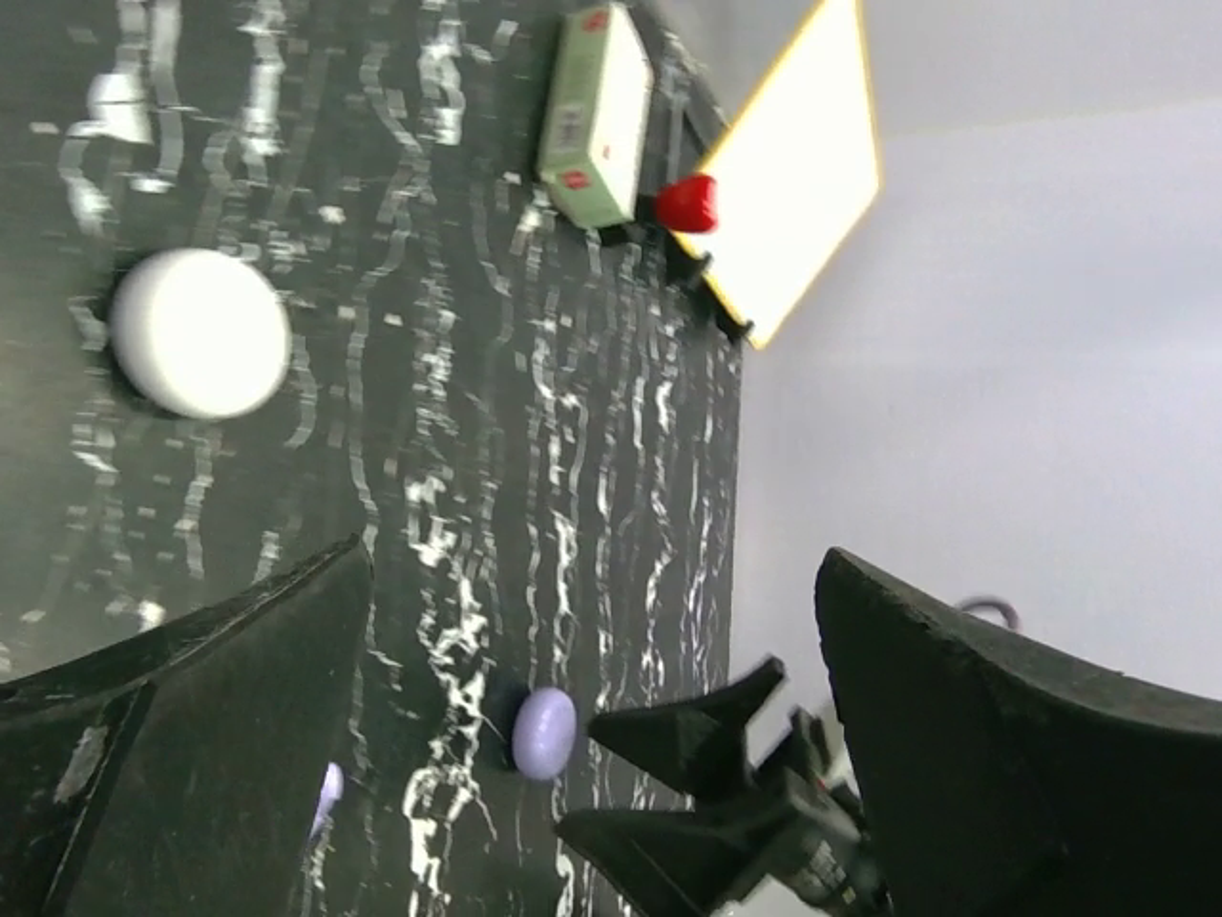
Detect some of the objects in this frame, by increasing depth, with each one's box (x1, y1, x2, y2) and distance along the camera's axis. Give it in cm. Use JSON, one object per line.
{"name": "white ball", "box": [111, 248, 290, 420], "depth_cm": 21.2}
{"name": "white box", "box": [537, 2, 653, 229], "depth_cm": 39.0}
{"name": "purple ball", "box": [512, 688, 577, 781], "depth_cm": 40.0}
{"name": "white board", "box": [676, 0, 882, 348], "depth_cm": 61.1}

